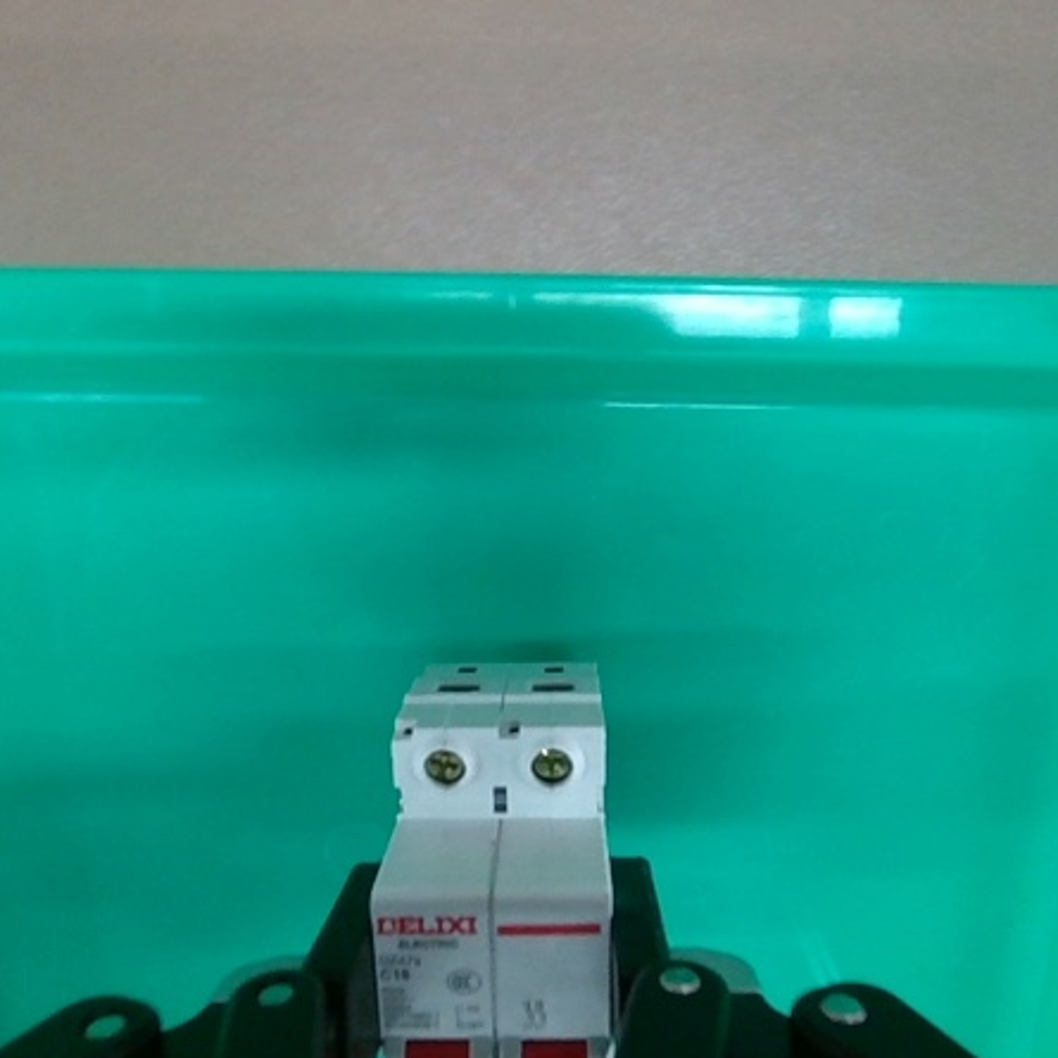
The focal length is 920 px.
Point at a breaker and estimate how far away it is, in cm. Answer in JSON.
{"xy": [493, 890], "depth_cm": 13.9}
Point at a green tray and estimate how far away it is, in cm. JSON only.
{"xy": [930, 581], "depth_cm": 20.6}
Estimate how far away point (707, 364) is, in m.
0.180
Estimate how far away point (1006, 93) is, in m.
0.181
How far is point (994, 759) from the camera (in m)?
0.217
